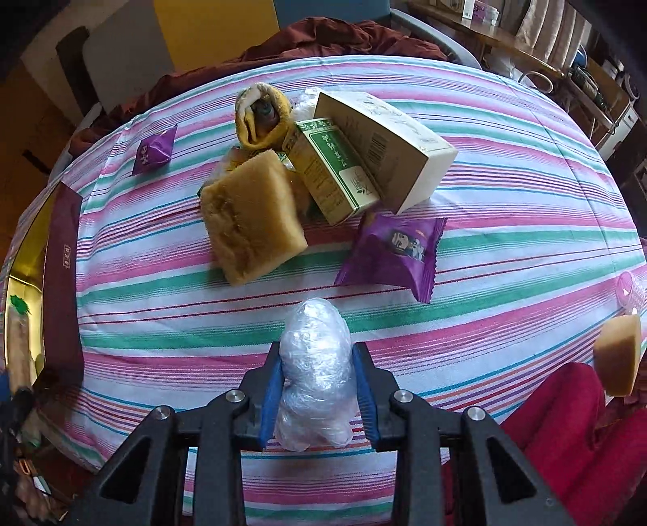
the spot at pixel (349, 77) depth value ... 24 cm.
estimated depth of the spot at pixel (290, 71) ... 26 cm.
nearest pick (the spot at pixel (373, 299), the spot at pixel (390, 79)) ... The spot at pixel (373, 299).
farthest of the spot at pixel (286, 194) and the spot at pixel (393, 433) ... The spot at pixel (286, 194).
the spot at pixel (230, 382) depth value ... 15 cm.
